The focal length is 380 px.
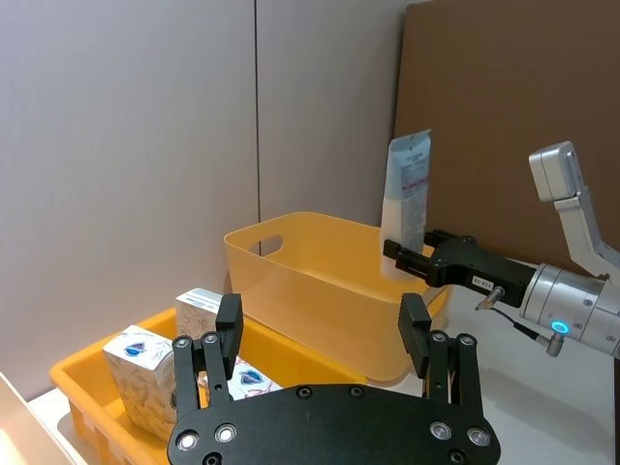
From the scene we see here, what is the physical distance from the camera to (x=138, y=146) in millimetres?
436

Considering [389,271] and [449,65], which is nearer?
[389,271]

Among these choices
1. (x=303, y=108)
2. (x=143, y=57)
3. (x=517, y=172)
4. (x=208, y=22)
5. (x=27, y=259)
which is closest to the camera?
(x=27, y=259)

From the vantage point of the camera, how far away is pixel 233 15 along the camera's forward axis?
0.497m

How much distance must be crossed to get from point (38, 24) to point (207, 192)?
0.833 ft

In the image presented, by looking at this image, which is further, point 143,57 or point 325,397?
point 143,57

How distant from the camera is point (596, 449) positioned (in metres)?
0.367

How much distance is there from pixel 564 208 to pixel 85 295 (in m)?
0.485

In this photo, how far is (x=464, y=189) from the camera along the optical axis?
0.838m

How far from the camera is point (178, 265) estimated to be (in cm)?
52.2

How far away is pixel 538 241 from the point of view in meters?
0.773

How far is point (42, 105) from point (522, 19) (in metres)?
0.779

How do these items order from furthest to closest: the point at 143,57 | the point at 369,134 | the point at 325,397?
the point at 369,134
the point at 143,57
the point at 325,397

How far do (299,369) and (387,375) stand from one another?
11.3cm

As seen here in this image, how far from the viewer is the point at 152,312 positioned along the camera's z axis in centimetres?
50.5

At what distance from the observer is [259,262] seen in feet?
1.616

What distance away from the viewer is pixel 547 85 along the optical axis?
697 mm

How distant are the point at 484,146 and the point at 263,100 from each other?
48.6cm

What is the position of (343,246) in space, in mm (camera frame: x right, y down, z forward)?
(59, 21, 650)

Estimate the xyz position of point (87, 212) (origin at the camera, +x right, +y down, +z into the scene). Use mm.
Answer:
(-239, -23, 408)

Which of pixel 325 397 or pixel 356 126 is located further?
pixel 356 126

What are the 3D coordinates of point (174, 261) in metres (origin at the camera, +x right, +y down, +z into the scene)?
(-0.181, 0.036, 0.515)

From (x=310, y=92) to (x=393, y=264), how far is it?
36.8cm
